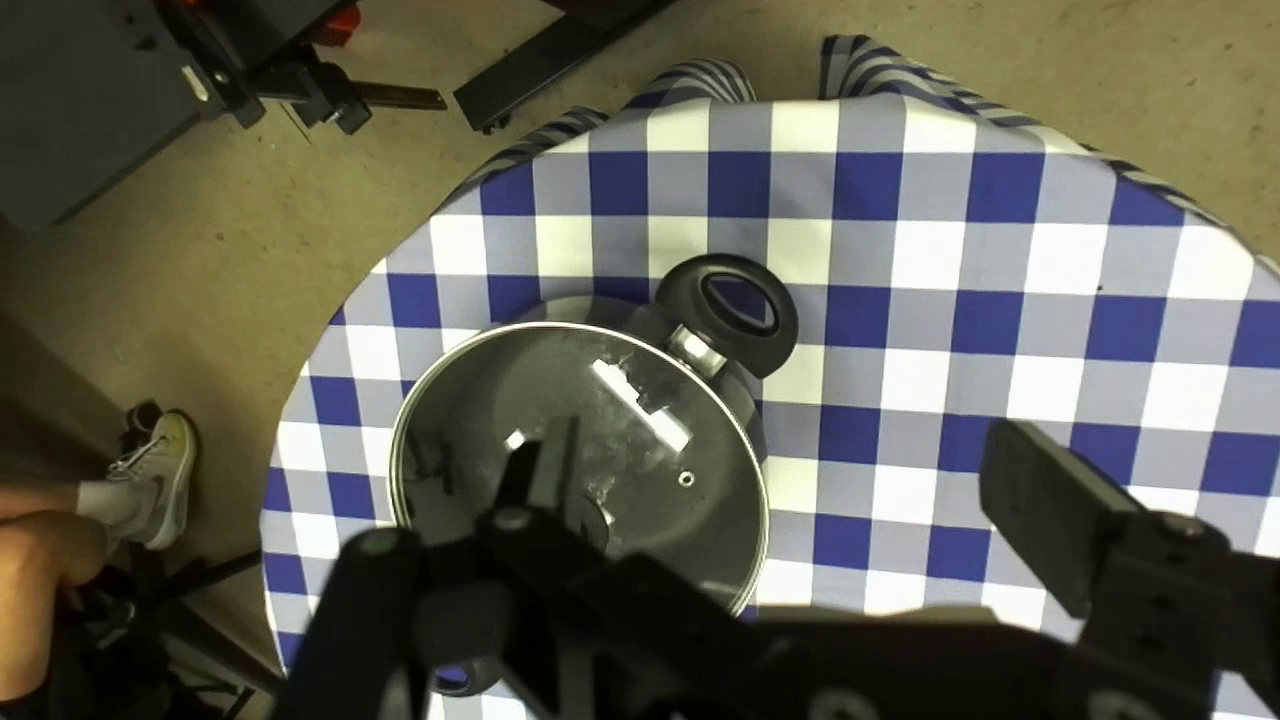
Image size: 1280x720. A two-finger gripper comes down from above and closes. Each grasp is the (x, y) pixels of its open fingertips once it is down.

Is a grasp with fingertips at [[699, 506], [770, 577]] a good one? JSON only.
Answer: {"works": true}

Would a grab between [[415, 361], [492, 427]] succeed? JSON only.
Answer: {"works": false, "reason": "off_balance"}

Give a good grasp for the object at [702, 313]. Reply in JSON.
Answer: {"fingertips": [[443, 333], [528, 392]]}

